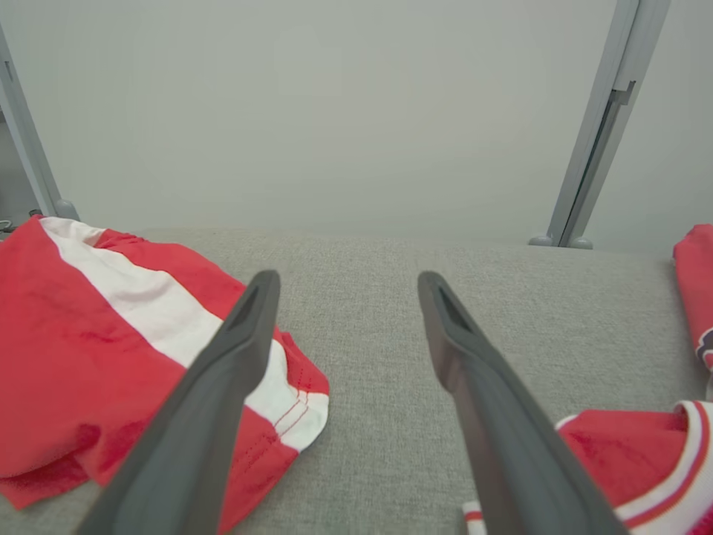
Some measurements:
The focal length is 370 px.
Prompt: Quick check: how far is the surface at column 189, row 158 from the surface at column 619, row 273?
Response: around 67.0 centimetres

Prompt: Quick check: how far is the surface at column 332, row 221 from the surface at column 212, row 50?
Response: around 33.9 centimetres

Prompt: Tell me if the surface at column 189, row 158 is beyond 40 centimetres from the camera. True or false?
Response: true

